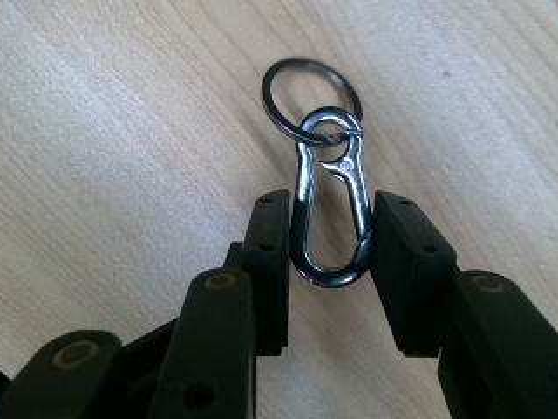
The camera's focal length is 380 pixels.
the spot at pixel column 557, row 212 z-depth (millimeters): 120
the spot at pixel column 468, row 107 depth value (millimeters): 115
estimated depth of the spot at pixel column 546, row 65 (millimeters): 112
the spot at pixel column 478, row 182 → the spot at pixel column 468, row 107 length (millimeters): 24
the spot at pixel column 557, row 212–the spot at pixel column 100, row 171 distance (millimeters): 149
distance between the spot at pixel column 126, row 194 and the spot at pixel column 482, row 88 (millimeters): 116
